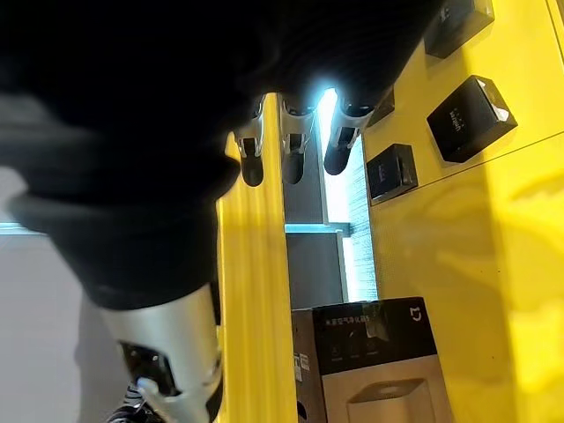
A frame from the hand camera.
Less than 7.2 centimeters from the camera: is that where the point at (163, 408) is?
No.
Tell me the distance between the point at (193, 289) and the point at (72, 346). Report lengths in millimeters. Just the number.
924
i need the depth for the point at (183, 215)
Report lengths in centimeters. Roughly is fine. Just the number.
7
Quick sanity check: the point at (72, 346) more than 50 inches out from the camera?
No.
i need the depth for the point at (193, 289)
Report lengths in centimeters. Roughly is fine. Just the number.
9
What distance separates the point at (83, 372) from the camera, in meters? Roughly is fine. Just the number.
0.76
